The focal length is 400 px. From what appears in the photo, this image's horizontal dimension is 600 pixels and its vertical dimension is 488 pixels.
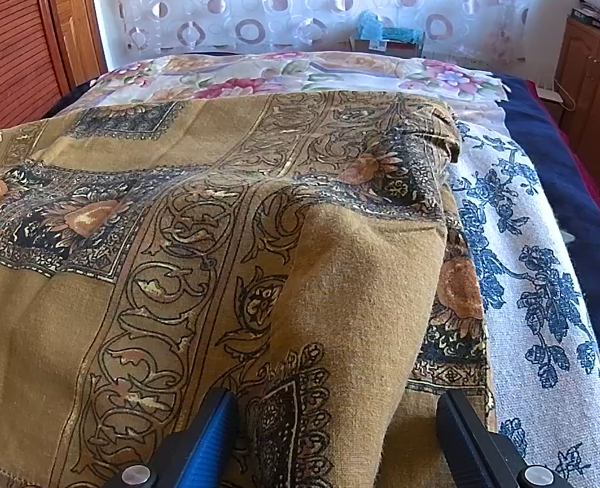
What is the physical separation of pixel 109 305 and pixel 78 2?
90.10 inches

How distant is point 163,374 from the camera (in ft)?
0.42

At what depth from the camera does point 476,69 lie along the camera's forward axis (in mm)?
1695

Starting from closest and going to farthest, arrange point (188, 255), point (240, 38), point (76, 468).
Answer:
point (76, 468)
point (188, 255)
point (240, 38)

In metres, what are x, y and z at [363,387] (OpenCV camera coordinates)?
(0.015, 0.035, 0.092)

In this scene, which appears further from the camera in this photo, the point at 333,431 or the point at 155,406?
the point at 155,406

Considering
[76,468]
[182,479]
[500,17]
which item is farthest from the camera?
[500,17]

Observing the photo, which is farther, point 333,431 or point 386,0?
point 386,0

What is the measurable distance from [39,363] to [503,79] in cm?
143.9

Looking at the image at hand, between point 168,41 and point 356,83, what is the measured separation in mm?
1370

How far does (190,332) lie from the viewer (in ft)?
0.44

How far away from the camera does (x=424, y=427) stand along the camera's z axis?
4.18 inches

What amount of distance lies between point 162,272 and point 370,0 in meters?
1.93

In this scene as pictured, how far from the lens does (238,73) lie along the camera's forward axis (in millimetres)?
1192

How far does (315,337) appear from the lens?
10.1 centimetres

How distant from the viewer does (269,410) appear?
0.09m

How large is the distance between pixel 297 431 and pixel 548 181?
0.83 m

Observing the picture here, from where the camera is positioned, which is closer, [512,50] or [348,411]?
[348,411]

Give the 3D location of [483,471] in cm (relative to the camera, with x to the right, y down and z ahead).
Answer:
(3.8, 4.7, 6.8)

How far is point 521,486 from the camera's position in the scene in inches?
2.38

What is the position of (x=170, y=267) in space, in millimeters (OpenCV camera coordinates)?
(-51, 8, 153)

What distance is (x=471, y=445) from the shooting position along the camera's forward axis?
0.256ft

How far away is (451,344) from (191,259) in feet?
0.33
